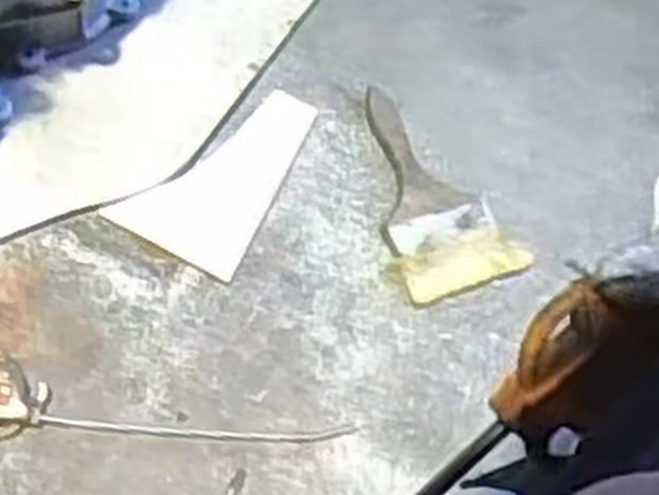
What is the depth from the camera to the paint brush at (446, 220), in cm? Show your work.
Edge pixels: (364, 91), (521, 273)
Real size across the line of sight ≈ 20.6 cm
Apparent size = sqrt((521 - 364)^2 + (273 - 91)^2) = 240 px
Focal length ≈ 1140 px
Depth = focal length * real size / apparent size = 1140 * 20.6 / 240 = 97.8 cm
